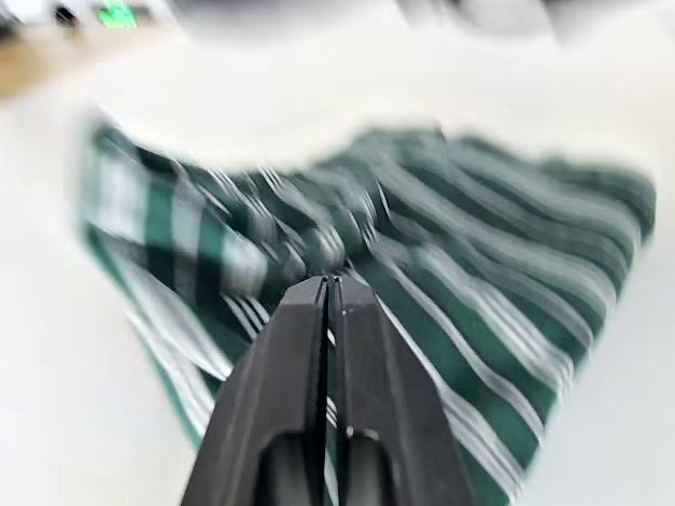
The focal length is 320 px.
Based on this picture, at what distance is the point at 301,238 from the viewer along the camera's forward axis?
19.1 cm

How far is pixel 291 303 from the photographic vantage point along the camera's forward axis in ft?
0.250

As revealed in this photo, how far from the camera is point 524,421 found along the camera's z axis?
127 mm

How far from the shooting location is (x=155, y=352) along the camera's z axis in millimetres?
151

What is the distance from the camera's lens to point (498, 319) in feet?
0.507

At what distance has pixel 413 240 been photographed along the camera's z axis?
19.3cm

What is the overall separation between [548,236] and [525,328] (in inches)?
2.76

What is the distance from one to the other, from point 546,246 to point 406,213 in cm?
8.2

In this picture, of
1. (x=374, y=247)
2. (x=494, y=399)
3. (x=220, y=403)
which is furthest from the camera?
(x=374, y=247)

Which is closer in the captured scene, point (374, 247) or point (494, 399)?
point (494, 399)

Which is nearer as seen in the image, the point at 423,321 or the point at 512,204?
the point at 423,321

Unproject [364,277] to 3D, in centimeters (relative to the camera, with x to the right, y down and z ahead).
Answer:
(1.4, 1.3, 16.9)

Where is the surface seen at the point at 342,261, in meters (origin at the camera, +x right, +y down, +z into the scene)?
(0.003, 0.005, 0.178)

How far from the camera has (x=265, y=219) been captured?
0.202 m

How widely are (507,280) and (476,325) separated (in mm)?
35

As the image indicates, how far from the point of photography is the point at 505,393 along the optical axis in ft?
0.440

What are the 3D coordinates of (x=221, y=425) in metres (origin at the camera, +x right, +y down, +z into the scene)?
(-0.020, 0.030, 0.055)

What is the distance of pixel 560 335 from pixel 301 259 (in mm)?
131

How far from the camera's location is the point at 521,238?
0.631 ft

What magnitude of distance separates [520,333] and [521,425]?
0.133 feet

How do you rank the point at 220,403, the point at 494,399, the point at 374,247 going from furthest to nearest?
the point at 374,247 → the point at 494,399 → the point at 220,403

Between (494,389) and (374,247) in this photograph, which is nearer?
(494,389)

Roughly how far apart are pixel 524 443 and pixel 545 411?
0.054ft
